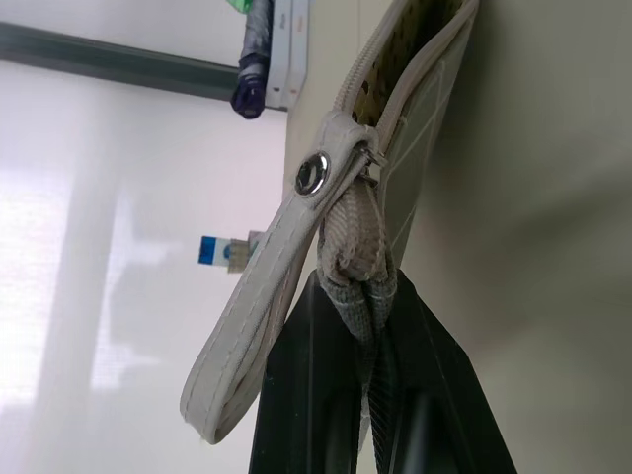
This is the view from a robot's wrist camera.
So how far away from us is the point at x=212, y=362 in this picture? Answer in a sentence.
The estimated depth of the point at x=212, y=362 from the camera is 75 mm.
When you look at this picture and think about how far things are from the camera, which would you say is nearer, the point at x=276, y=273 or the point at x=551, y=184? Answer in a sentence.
Between the point at x=276, y=273 and the point at x=551, y=184, the one closer to the camera is the point at x=276, y=273.
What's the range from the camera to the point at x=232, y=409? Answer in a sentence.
Seen from the camera, the point at x=232, y=409 lies at a depth of 76 mm.
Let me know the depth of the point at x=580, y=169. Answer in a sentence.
The point at x=580, y=169 lies at roughly 108 mm from the camera.
